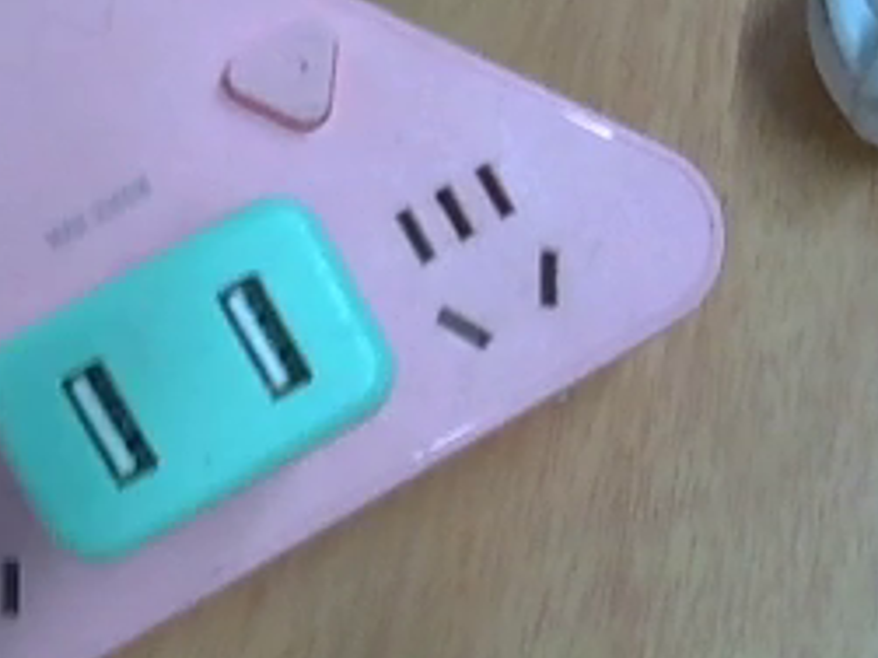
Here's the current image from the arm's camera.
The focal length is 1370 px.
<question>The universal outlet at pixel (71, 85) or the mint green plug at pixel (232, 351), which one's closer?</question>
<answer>the mint green plug</answer>
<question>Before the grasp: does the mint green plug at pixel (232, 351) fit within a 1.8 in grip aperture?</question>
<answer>yes</answer>
